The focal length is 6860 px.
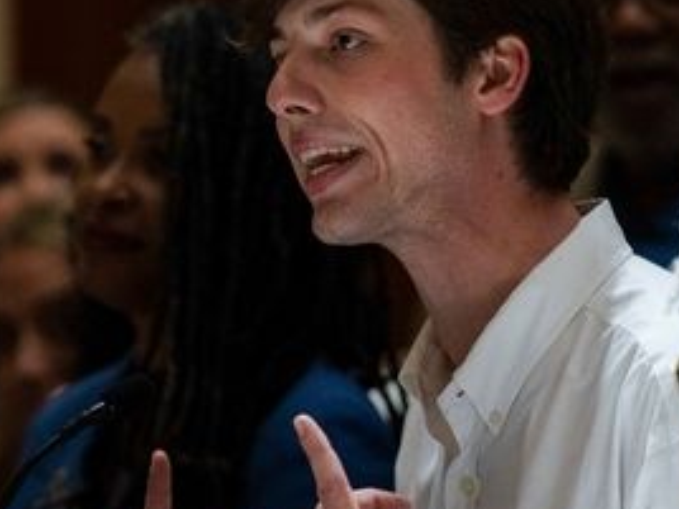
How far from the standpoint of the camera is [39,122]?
10.6 metres

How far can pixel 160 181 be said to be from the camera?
7.08 meters

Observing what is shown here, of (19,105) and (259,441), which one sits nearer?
(259,441)

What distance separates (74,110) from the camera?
10831 millimetres

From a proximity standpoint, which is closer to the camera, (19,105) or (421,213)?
(421,213)

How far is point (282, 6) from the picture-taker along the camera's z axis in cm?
603

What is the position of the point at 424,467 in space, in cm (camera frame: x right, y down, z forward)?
(7, 19, 601)

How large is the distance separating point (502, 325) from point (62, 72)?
695 cm

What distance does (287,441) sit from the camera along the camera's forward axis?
6391 millimetres

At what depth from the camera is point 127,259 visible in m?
7.11

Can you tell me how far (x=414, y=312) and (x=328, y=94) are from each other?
8.05 ft

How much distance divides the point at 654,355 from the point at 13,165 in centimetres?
488

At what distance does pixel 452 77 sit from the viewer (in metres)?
5.89

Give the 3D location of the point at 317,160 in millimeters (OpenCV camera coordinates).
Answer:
(-19, -81, 5915)

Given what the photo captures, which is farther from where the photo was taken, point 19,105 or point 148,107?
point 19,105

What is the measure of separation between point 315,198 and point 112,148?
1326mm

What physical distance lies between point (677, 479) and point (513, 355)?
0.28 m

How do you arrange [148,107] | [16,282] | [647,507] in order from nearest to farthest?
[647,507]
[148,107]
[16,282]

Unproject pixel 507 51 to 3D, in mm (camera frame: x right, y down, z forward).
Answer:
(145, -175, 5914)

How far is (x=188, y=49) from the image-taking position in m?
6.95

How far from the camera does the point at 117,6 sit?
42.7 feet

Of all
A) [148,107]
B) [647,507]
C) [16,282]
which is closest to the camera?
[647,507]

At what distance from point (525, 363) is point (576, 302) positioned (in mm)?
82
